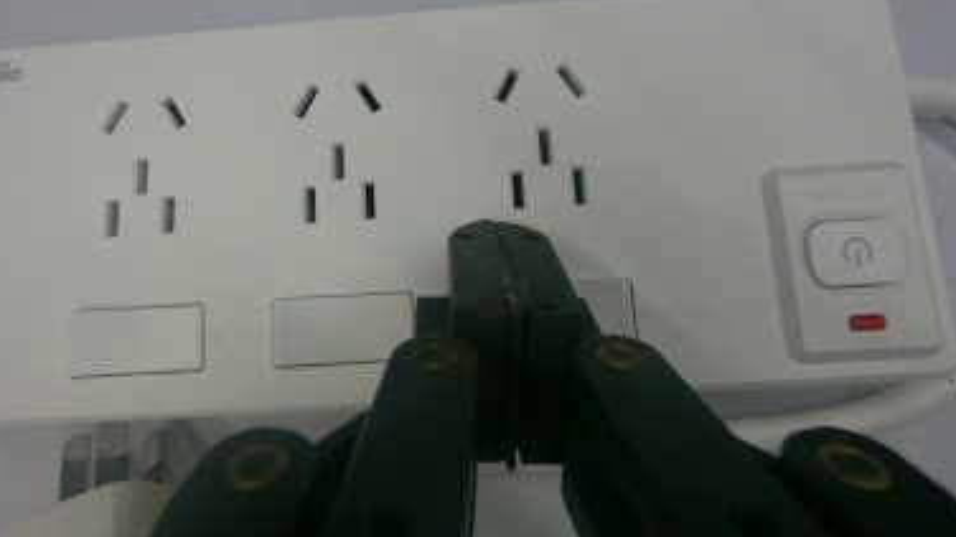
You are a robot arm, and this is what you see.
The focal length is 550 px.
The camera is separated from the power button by 10.7cm.
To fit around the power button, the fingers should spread 1.8cm.
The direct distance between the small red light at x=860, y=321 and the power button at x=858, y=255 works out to 1.3cm.
